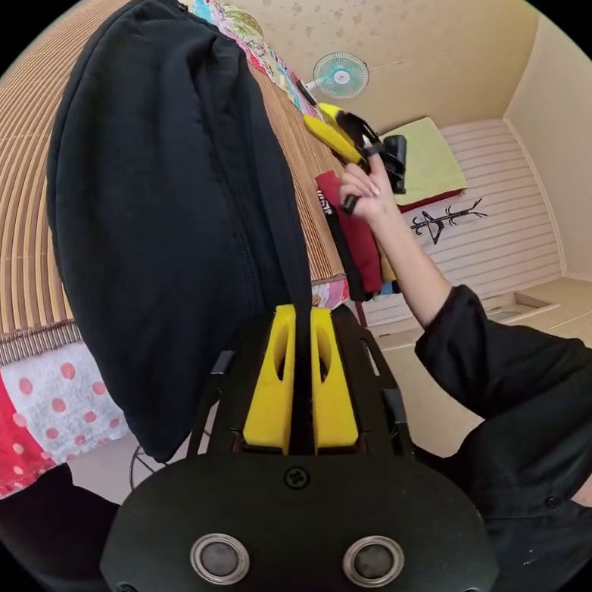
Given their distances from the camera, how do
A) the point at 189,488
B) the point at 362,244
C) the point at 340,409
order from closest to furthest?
1. the point at 189,488
2. the point at 340,409
3. the point at 362,244

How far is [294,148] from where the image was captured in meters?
0.588

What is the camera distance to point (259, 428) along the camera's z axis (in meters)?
0.062

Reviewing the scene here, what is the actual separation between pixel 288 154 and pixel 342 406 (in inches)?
25.11

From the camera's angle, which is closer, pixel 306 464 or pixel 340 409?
pixel 306 464

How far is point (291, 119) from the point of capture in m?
0.689

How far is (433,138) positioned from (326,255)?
2.749m

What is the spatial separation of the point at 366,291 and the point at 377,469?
26.58 inches

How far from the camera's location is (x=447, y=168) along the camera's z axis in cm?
188.8

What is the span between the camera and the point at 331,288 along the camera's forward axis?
19.89 inches

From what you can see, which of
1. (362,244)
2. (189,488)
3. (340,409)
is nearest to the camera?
(189,488)

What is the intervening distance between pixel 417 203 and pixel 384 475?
3.058 m

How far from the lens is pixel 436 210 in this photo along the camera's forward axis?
7.768 ft

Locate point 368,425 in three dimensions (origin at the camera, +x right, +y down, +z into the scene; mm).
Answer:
(24, 42, 60)

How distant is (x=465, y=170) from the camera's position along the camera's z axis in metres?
2.059

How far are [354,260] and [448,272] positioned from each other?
2.628m

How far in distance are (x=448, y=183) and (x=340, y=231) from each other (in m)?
2.394

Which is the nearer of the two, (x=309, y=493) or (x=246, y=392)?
(x=309, y=493)

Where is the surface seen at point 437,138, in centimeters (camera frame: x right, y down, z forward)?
(165.4, -193.5, 183.8)

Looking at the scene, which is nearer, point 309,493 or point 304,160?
point 309,493

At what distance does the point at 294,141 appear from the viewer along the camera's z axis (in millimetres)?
608

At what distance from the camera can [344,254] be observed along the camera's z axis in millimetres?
638

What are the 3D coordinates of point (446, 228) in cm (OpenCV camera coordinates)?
(198.5, -94.2, 237.0)
